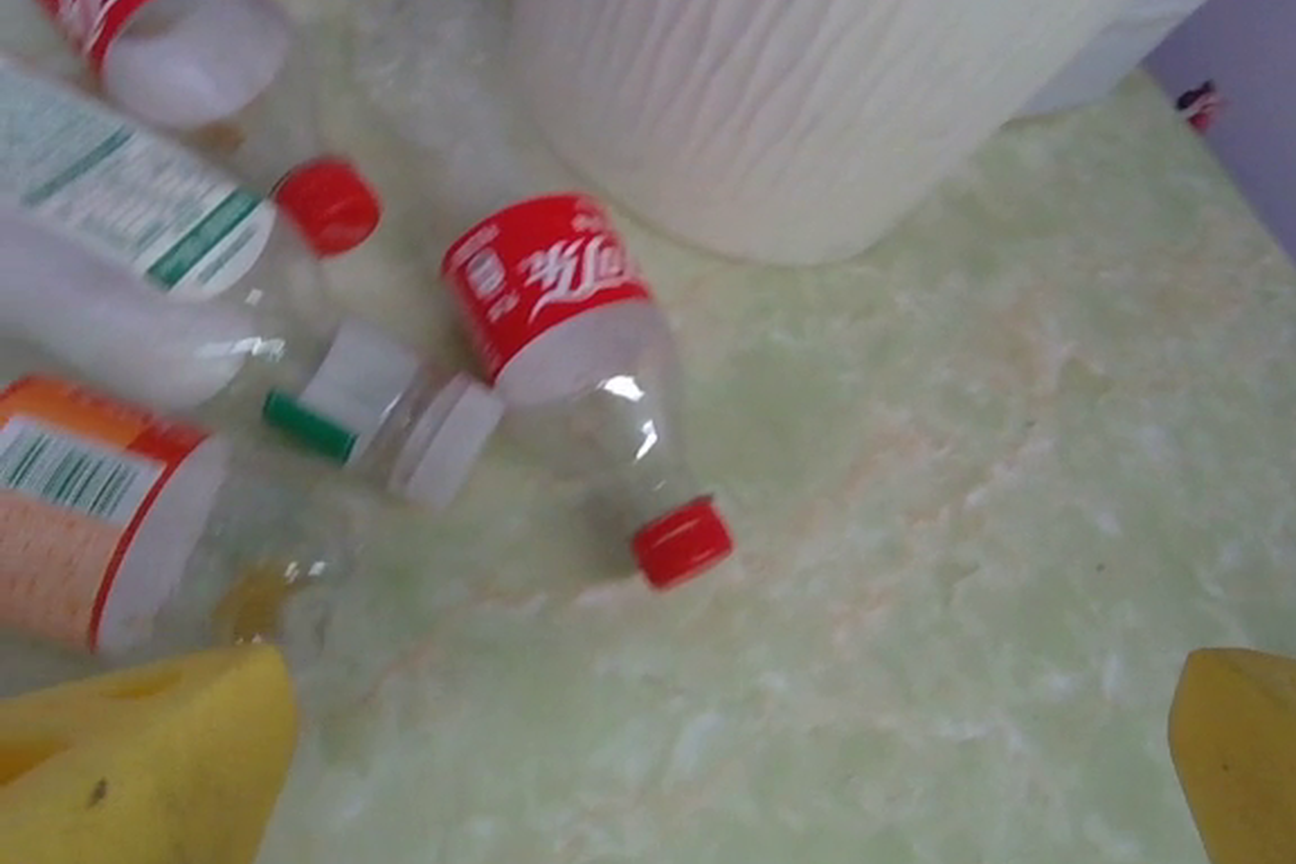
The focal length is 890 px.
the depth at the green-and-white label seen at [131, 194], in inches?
9.2 in

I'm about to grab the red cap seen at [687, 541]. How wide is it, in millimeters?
20 mm

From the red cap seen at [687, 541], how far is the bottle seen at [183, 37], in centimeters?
22.5 cm

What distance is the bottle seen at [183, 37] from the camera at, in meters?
0.278 m

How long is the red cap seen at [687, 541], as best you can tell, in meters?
0.029 m

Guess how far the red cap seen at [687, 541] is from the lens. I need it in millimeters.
266 mm

